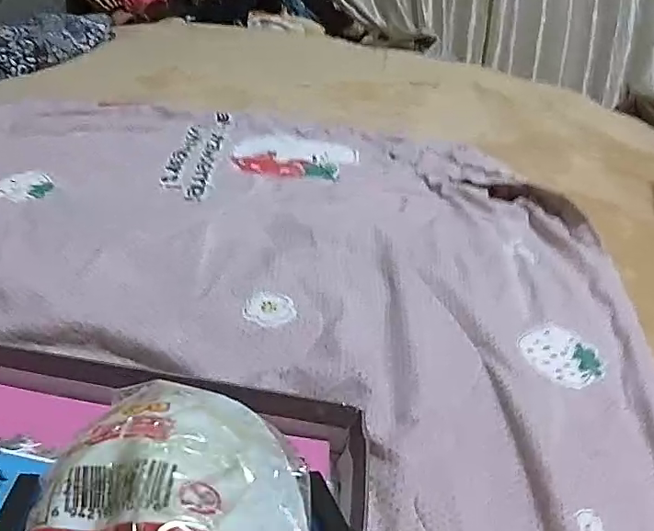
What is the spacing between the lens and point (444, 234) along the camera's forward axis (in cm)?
53.6

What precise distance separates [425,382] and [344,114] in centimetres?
57.6

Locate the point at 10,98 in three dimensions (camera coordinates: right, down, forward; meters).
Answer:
(-0.509, -0.300, 0.816)

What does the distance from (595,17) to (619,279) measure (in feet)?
7.554

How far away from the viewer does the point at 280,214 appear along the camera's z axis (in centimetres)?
51.7

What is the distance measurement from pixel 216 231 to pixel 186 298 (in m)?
0.094

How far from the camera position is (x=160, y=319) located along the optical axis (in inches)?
14.81

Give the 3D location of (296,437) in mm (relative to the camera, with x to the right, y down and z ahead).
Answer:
(-16, 100, 320)

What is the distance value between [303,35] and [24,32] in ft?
2.231

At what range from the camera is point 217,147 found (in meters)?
0.641

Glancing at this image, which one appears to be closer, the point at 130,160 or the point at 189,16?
the point at 130,160

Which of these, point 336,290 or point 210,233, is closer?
point 336,290

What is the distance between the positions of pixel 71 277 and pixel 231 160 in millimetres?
265

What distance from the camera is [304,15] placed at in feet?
5.923

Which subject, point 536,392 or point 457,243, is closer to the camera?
point 536,392

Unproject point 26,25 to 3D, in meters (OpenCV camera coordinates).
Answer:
(-0.637, -0.577, 1.074)

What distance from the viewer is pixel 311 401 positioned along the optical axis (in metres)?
0.313

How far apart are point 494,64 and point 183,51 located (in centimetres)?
169.0

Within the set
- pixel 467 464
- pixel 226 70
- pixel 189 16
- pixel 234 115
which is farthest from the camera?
pixel 189 16

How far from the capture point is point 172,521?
0.079m

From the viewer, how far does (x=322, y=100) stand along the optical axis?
902 millimetres

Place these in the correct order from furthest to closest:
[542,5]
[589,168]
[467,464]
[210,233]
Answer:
[542,5], [589,168], [210,233], [467,464]

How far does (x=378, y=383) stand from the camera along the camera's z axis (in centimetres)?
35.6
